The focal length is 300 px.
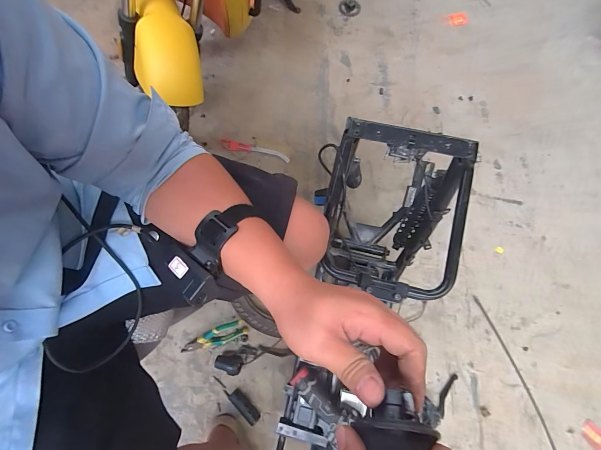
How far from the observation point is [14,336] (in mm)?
268

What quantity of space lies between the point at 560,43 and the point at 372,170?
3.098 feet

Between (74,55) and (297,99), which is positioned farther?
(297,99)

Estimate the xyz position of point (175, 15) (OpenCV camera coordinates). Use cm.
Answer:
(-27.2, -45.7, 64.9)

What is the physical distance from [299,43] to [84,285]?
1.038 meters

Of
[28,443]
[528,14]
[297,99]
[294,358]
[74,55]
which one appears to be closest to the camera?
[74,55]

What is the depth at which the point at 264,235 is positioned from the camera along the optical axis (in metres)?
0.301

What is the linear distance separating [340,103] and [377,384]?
99.5 centimetres

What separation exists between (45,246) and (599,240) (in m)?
1.394

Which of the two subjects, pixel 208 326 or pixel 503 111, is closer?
pixel 208 326

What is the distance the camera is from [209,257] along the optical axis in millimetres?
299

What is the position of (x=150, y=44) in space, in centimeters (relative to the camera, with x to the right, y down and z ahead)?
(-33.4, -40.3, 66.5)

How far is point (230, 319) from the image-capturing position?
0.875m

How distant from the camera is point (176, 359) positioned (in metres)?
0.841

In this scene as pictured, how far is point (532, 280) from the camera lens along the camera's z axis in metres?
0.922

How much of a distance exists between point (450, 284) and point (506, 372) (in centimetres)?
63.8

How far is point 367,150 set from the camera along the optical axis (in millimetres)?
995

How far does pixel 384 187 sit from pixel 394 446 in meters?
0.881

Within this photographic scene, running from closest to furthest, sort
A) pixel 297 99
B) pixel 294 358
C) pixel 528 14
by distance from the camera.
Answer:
1. pixel 294 358
2. pixel 297 99
3. pixel 528 14

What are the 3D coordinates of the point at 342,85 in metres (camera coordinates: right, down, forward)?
(0.146, -0.490, 1.047)

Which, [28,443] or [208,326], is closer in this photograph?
[28,443]

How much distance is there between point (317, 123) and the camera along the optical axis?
101.0cm

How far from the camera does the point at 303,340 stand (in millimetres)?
230
